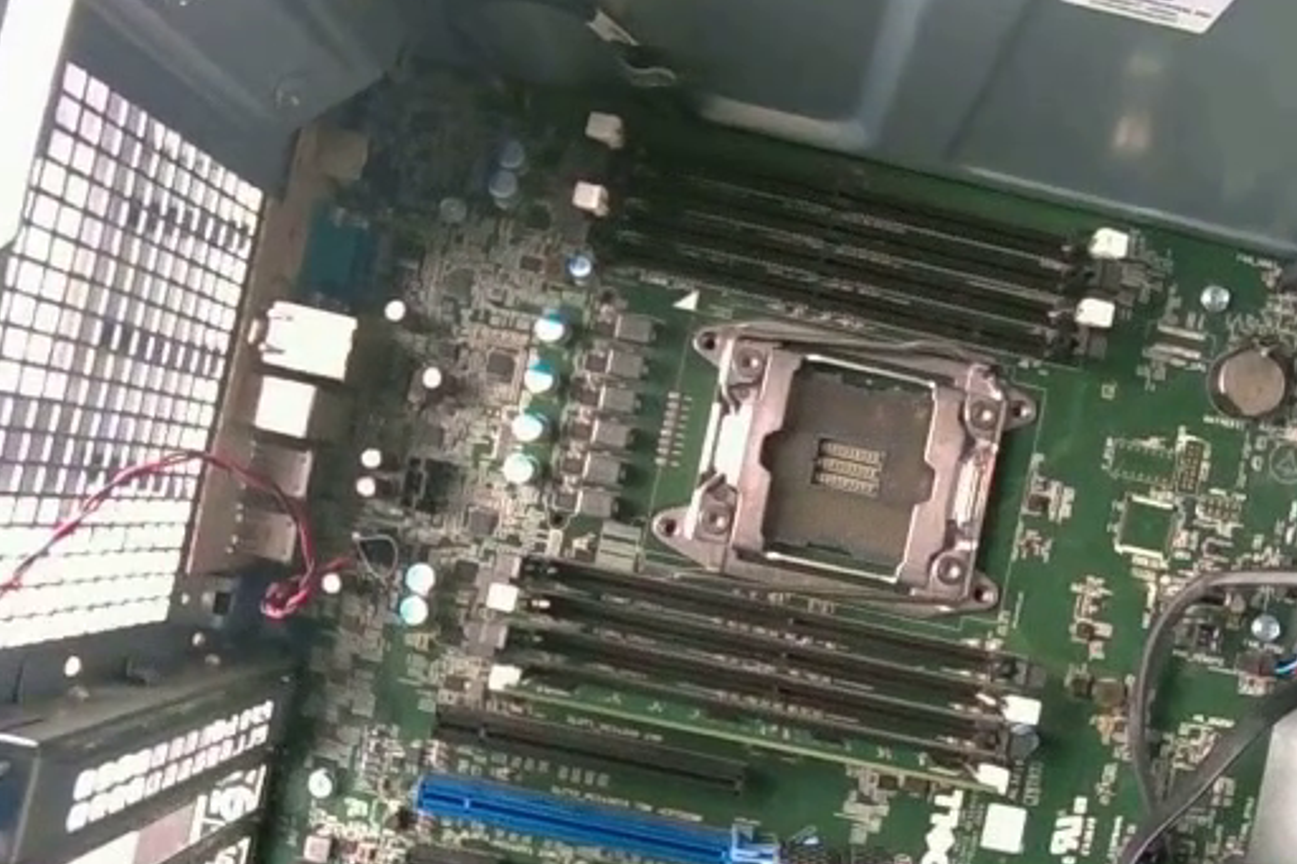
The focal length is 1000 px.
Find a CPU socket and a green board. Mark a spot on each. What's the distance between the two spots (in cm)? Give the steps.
CPU socket: pixel (847, 467), depth ≈ 29.9 cm
Green board: pixel (1133, 485), depth ≈ 30.5 cm
Difference in the image plane ≈ 8.8 cm
Depth difference = 30.5 - 29.9 = 0.6 cm
Total distance = √(difference in the image plane² + depth difference²) = √(8.8² + 0.6²) = 8.8 cm
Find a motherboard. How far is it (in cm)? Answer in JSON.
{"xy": [773, 480], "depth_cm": 29.7}
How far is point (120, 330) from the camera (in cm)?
21.1
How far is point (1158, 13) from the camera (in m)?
0.200
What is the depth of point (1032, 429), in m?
0.304
